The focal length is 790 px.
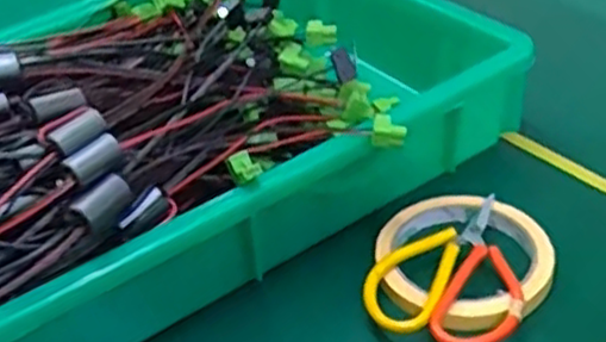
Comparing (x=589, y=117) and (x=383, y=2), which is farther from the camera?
(x=589, y=117)

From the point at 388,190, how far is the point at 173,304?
15.4 cm

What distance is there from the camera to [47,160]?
1.248 feet

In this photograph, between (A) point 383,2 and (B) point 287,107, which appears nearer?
(B) point 287,107

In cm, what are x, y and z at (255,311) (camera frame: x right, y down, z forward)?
(-2.7, 7.8, 44.0)

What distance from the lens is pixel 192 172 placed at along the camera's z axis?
16.35 inches

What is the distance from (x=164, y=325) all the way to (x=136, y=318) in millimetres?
27

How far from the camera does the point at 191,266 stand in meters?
0.405

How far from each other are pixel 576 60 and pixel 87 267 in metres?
0.681

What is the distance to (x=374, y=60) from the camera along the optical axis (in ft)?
2.074

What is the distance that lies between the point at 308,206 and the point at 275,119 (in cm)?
5.3

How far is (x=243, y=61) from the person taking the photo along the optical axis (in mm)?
446

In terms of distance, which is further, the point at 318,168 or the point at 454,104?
the point at 454,104

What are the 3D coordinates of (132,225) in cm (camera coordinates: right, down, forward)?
(-8.5, 2.7, 38.9)

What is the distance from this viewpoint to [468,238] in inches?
17.46

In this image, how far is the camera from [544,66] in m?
0.890

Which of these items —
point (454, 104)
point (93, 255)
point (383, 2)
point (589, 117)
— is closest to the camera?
point (93, 255)

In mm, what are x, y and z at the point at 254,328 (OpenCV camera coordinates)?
(-27, 86, 429)

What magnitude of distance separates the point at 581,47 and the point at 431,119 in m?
0.505

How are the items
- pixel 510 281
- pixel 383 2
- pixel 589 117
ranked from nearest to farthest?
1. pixel 510 281
2. pixel 383 2
3. pixel 589 117

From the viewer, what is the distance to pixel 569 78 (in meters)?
0.887

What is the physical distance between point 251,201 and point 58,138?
0.101 metres

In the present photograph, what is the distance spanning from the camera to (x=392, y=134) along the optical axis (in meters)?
0.419
